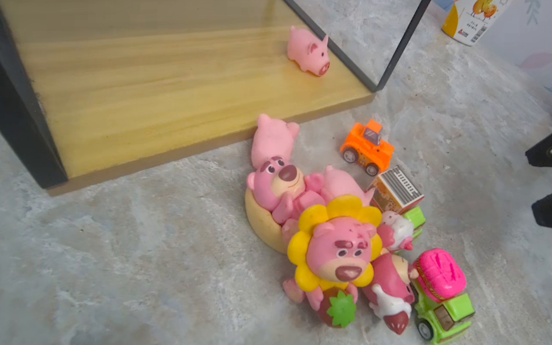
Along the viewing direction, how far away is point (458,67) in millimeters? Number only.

434

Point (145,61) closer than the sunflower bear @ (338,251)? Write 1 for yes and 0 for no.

0

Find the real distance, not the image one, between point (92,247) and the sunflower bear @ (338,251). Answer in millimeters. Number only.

136

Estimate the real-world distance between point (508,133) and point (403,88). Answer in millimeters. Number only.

151

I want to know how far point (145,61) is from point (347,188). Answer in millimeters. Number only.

190

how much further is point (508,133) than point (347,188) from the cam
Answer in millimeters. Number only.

161

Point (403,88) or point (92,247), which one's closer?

point (92,247)

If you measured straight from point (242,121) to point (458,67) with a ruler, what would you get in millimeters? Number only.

378

